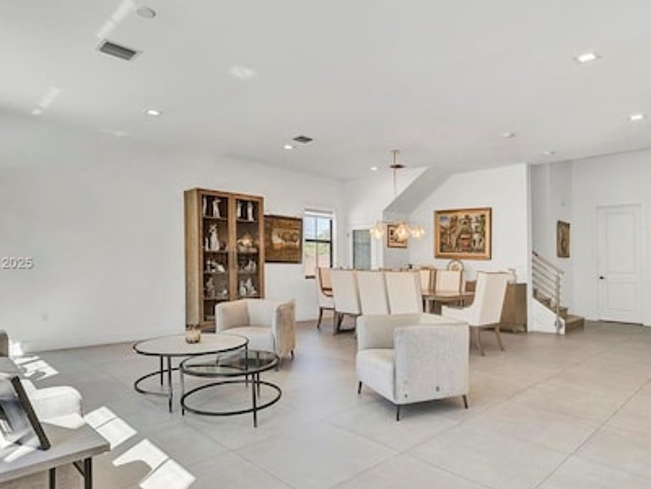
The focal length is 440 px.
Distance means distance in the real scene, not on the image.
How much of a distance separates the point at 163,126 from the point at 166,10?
2.91 metres

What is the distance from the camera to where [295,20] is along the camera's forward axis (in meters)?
3.25

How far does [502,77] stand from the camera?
13.7ft

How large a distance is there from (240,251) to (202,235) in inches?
29.0

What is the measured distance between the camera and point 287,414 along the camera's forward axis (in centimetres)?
341

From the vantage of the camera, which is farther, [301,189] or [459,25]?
[301,189]

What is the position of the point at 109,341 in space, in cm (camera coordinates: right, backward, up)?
(-301, -629, -137)

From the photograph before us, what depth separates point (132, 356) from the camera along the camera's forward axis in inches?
216

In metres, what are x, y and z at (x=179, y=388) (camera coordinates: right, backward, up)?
(-1.34, -4.11, -1.35)

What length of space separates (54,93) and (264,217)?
3.82 m

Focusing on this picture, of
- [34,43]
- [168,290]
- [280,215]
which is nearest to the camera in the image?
[34,43]

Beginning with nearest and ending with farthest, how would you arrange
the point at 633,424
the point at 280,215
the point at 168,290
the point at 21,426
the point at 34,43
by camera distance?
the point at 21,426 < the point at 633,424 < the point at 34,43 < the point at 168,290 < the point at 280,215

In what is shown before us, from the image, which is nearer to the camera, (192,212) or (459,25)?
(459,25)

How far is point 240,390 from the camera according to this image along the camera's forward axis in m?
4.04

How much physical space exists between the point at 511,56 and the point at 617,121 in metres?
2.75

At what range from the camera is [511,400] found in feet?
12.1

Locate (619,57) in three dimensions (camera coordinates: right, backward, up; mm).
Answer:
(2527, -3740, 1592)

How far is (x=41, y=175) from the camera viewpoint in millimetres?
5802

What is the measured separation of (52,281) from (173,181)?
2195 mm

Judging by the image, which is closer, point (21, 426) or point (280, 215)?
point (21, 426)

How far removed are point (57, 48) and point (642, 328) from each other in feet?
29.8

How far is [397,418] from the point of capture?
128 inches

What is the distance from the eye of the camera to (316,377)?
14.7 ft
